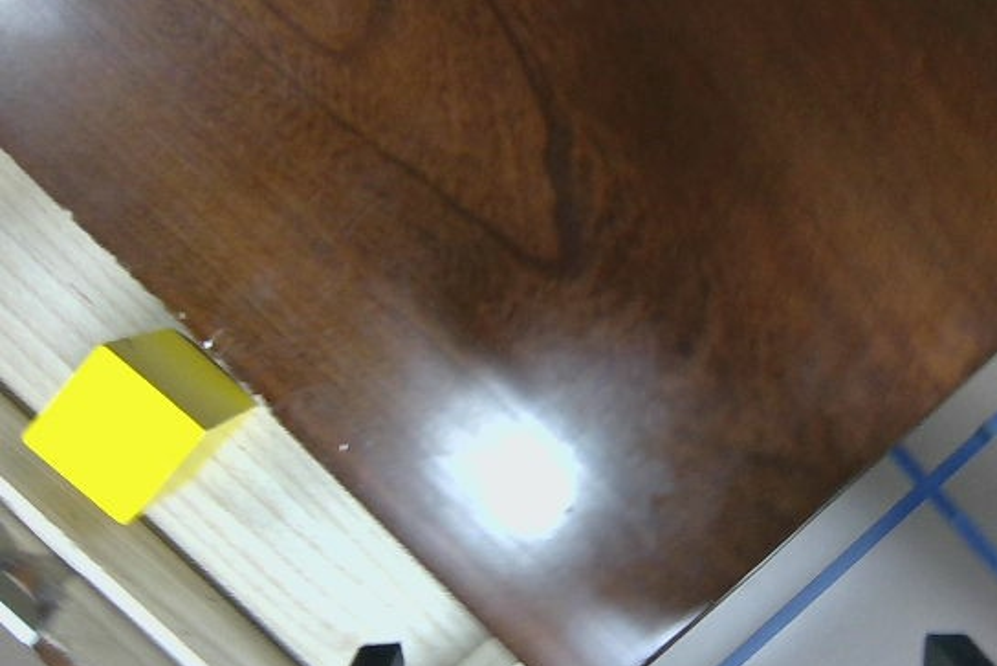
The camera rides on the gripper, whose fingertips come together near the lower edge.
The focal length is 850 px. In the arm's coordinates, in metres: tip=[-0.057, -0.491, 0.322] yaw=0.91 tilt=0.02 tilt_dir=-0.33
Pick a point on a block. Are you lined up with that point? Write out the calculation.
Block: at (149, 406)
Going straight down, the gripper lands at: (626, 481)
Offset right in the picture ≈ -0.203 m
Offset up in the picture ≈ 0.010 m
Picture right, in the arm's axes = (cos(yaw), sin(yaw)) = (cos(0.91), sin(0.91)) = (0.614, 0.790)
Picture up, in the arm's axes = (-sin(yaw), cos(yaw)) = (-0.790, 0.614)
Move = offset right * picture right + offset up * picture up = -0.203 * (0.614, 0.790) + 0.010 * (-0.790, 0.614) = (-0.133, -0.154) m
Target = tip + move = (-0.057, -0.491) + (-0.133, -0.154) = (-0.190, -0.645) m
Distance to move = sqrt((-0.133)^2 + (-0.154)^2) = 0.203 m
Lined up (within 0.02 m)? 0.203 >= 0.02, so no
